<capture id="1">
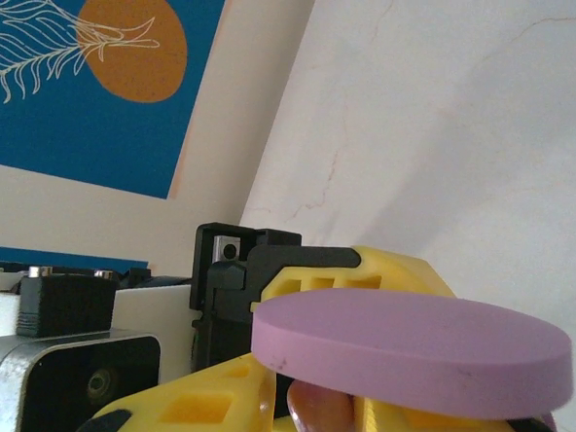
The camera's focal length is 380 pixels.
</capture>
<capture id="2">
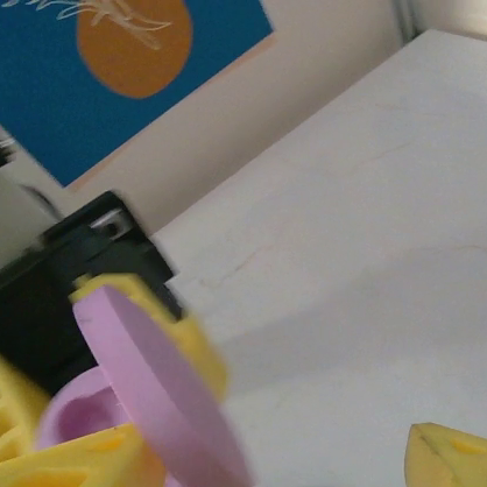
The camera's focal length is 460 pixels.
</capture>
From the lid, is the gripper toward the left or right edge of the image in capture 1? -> Left
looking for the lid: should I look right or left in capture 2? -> Left
